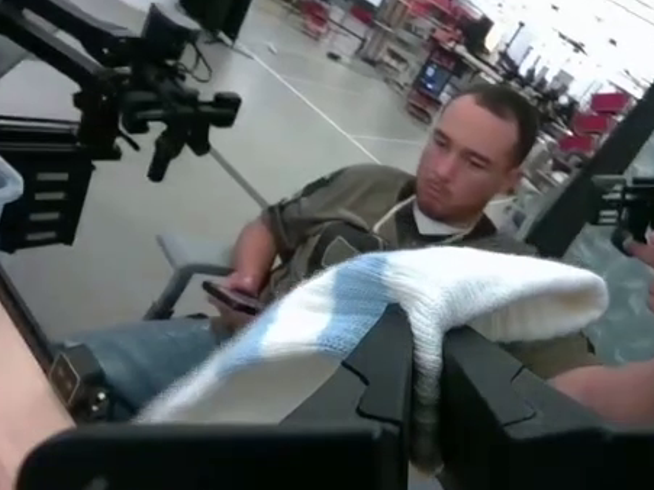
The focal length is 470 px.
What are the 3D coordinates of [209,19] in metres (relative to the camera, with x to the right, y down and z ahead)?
(-0.910, -1.767, 3.767)

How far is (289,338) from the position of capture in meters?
0.110

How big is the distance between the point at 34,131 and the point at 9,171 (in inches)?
12.36

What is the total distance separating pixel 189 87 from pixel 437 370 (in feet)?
2.514

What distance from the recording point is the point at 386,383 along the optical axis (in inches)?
2.68

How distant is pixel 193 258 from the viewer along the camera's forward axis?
0.903 metres

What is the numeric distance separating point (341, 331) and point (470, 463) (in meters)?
0.043

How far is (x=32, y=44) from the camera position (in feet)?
2.507

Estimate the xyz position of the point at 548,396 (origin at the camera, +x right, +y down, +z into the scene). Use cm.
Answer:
(3.1, 2.1, 6.2)

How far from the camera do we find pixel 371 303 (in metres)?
0.109

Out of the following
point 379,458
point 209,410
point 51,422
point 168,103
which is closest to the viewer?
point 379,458

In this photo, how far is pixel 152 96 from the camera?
75.9 centimetres

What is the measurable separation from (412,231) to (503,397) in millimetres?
704

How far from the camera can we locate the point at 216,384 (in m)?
0.111

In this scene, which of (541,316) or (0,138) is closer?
(541,316)

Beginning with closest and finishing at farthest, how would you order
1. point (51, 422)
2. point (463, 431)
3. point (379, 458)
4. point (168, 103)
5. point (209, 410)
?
point (379, 458) < point (463, 431) < point (209, 410) < point (51, 422) < point (168, 103)

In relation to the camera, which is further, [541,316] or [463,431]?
[541,316]

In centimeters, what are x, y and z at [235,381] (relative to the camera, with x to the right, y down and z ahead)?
(-2.1, 3.1, 11.0)

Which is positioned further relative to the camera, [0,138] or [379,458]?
[0,138]

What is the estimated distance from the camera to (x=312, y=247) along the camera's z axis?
81.8cm

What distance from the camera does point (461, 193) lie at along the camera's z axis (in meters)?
0.695

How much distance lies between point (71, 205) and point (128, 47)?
283 millimetres

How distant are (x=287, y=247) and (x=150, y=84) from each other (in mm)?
344
